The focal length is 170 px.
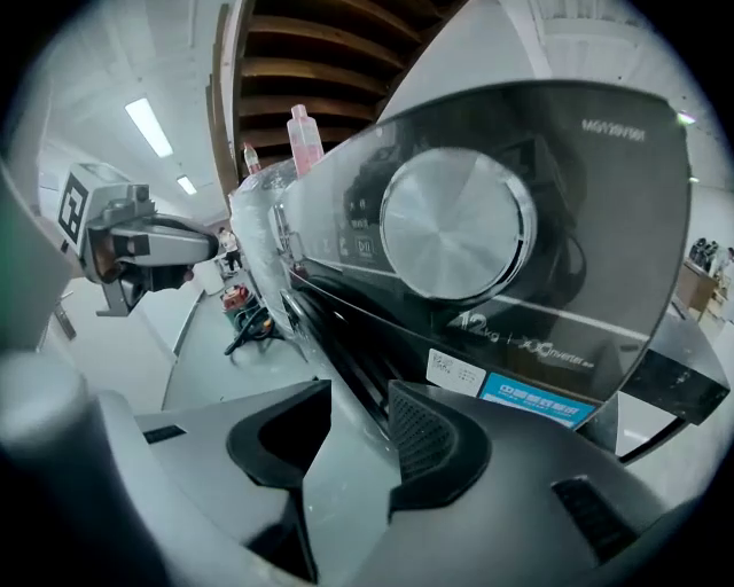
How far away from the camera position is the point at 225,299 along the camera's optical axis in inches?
47.35

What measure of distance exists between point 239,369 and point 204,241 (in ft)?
4.57

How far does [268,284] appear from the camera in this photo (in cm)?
81.3

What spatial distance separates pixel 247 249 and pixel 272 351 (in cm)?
78.1

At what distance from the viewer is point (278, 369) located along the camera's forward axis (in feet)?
3.45

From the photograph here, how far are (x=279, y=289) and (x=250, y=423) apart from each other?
832 mm

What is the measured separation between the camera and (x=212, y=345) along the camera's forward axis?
4.536ft

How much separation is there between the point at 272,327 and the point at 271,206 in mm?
1037

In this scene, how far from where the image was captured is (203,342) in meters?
1.46

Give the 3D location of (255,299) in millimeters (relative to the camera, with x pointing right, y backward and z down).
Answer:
(-944, -1381, 50)

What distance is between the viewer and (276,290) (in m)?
0.80

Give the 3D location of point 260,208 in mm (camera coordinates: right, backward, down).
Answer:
(-437, -638, -372)

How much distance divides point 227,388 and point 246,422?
142.7 cm

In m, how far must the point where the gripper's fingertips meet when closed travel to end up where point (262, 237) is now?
0.82

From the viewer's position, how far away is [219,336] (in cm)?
150.1

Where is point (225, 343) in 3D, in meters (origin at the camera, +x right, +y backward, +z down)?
(-1.324, -1.381, 0.476)

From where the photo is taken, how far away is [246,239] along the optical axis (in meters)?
0.79

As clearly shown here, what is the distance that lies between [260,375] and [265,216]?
1.01 meters

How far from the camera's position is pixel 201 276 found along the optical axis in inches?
104.04
